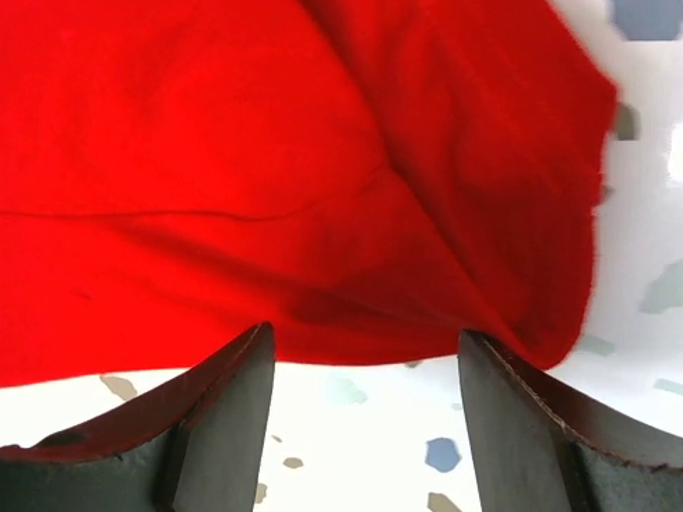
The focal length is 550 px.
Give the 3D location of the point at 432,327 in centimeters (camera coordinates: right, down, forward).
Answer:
(2.5, 2.0, 15.3)

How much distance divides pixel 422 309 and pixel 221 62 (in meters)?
0.08

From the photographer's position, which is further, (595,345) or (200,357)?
(200,357)

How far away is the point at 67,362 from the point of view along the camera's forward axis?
220mm

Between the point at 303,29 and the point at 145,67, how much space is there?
0.155ft

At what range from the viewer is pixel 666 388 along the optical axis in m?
0.14

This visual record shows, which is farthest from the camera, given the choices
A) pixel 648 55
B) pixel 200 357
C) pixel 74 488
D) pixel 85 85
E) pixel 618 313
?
pixel 200 357

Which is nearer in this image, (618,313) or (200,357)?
(618,313)

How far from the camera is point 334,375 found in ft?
0.59

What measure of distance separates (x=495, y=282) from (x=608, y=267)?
0.089ft

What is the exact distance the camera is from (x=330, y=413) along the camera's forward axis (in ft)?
0.61

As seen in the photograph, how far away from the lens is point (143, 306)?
0.19m

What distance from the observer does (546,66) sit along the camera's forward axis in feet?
0.38

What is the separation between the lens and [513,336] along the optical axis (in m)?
0.14

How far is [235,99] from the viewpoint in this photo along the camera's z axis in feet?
0.47

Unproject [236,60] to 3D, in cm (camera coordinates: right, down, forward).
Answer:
(-2.6, -4.8, 13.8)

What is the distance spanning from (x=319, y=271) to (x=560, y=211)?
0.219ft

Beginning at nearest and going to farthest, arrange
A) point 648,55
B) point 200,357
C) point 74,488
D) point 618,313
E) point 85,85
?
point 74,488
point 648,55
point 618,313
point 85,85
point 200,357

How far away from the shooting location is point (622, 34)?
0.11 m

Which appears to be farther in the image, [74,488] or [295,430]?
[295,430]

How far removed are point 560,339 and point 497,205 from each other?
39 millimetres

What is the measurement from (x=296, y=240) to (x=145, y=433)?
0.271 ft

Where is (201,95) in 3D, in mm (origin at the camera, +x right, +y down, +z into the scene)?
(-36, -42, 146)
